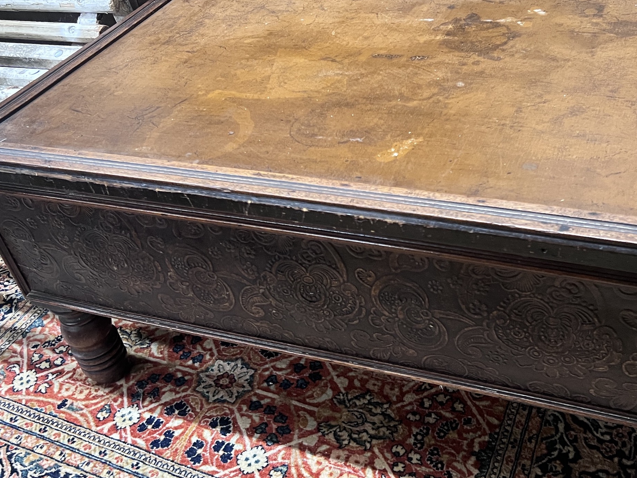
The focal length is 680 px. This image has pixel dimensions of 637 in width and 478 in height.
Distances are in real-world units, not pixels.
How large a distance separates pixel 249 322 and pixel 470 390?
44 centimetres

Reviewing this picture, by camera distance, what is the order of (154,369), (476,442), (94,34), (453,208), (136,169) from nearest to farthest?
(453,208) → (136,169) → (476,442) → (154,369) → (94,34)

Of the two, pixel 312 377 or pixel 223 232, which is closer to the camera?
pixel 223 232

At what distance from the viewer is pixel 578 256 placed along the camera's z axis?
895mm

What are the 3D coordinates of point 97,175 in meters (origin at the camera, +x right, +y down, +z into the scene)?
(-0.37, -0.11, 1.17)

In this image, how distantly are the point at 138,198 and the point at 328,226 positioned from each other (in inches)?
13.4

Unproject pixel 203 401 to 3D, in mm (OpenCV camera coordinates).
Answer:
(-268, 379, 1607)

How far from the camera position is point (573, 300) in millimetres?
971

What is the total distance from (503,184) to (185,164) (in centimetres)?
53

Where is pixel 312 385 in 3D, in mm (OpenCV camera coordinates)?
(-14, 344, 1598)

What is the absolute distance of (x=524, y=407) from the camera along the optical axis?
1.47 meters

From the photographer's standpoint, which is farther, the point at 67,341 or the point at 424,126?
the point at 67,341

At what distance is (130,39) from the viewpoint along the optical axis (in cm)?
166

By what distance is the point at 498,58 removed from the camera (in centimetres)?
132

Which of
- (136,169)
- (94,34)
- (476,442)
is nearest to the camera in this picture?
(136,169)

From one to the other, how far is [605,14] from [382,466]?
1048 mm

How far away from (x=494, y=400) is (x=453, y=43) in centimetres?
78

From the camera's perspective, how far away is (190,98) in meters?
1.36

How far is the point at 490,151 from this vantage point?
1076 millimetres

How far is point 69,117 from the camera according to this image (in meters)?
1.37

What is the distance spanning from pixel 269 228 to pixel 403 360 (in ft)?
1.12

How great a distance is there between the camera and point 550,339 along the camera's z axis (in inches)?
40.8

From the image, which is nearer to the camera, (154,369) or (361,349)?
(361,349)
